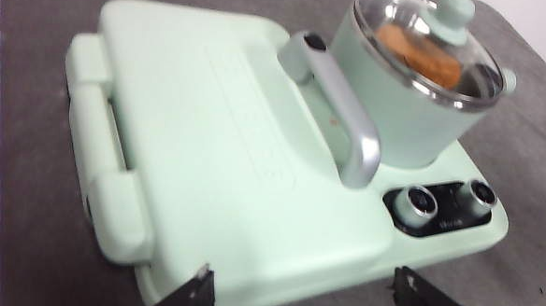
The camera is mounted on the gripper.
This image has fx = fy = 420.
Lining up with the lid — what's the left/right and up/down move for the gripper? [meters] Use a full sentence.
In the wrist camera view, aligning the jaws with the lid takes a move of 0.100 m right and 0.069 m up.
On which side, left or right, of the fingers is the knob near <414, 203>? Use a full sentence.
The knob near <414, 203> lies to the gripper's right.
